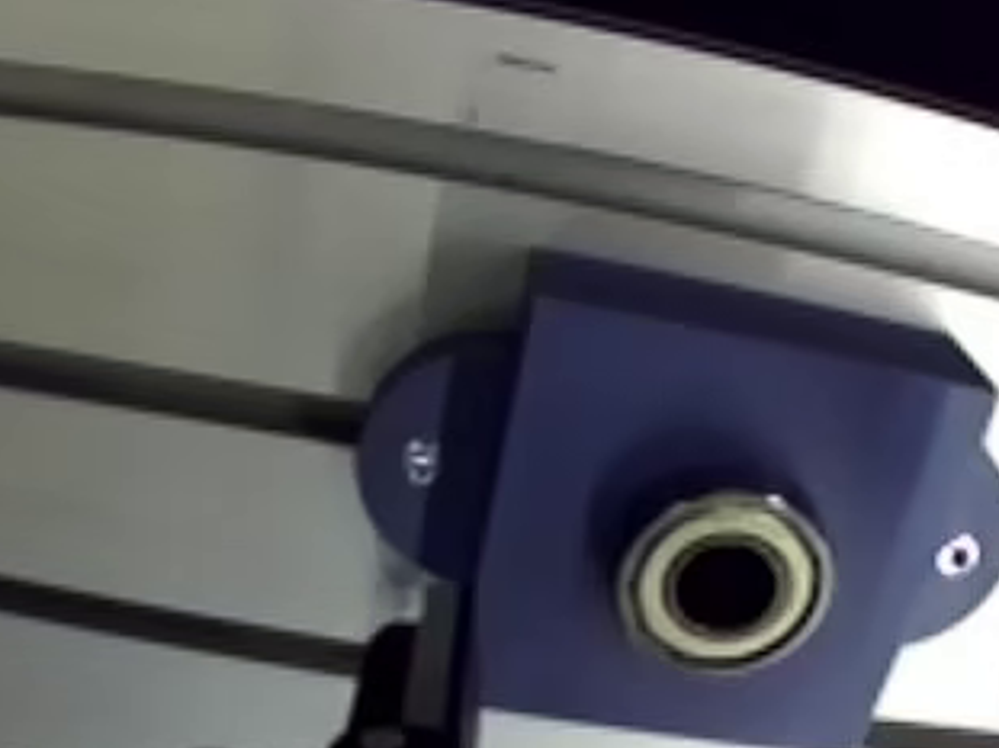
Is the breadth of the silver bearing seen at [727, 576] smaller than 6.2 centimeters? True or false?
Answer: true
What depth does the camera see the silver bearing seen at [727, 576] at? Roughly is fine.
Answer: 19 centimeters
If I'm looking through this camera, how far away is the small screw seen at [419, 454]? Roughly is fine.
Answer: 20 centimeters
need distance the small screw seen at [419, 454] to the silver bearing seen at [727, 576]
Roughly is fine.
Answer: 5 centimeters
